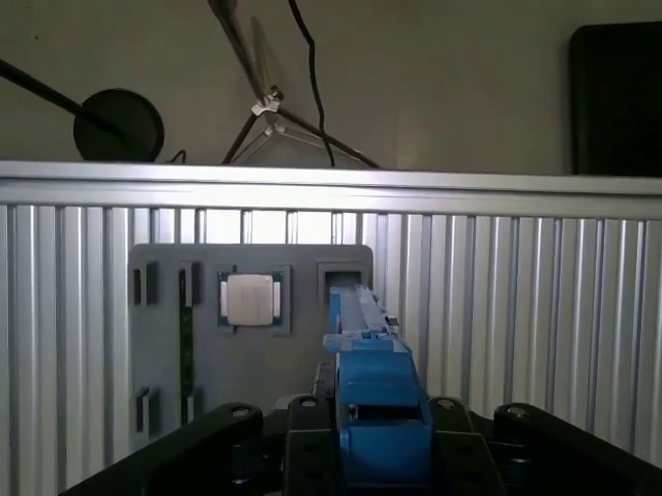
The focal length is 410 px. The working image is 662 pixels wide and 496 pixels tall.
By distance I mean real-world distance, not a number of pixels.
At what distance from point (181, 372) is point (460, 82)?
1162 mm

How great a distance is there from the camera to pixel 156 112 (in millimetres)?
1168

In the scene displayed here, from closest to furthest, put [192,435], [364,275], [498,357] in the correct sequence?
[192,435] < [364,275] < [498,357]

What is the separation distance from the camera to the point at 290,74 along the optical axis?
1164 mm

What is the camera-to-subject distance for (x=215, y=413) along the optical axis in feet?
0.317

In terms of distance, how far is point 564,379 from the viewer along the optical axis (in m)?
0.371

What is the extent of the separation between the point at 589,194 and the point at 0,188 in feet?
1.713

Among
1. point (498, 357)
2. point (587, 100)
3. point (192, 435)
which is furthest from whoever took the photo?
point (587, 100)

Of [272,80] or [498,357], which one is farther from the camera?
[272,80]

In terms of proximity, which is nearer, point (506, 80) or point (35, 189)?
point (35, 189)

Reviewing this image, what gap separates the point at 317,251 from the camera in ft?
1.151

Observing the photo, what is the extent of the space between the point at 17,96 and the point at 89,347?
47.01 inches

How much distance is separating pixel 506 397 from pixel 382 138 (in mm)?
936

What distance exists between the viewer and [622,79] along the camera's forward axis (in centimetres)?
112.7

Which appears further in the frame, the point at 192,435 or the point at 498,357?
the point at 498,357

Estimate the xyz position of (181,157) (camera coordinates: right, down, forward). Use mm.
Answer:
(-440, -270, 1173)

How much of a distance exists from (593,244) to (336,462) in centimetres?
37.7

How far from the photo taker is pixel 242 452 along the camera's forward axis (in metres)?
0.094

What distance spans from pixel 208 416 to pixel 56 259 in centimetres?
33.1

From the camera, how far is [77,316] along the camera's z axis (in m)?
0.351

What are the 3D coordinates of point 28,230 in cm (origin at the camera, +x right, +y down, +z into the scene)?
(-26.4, -1.7, 34.7)

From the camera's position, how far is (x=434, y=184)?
36.0 centimetres

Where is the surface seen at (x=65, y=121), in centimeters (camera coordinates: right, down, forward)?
(-77.8, -37.6, 116.7)
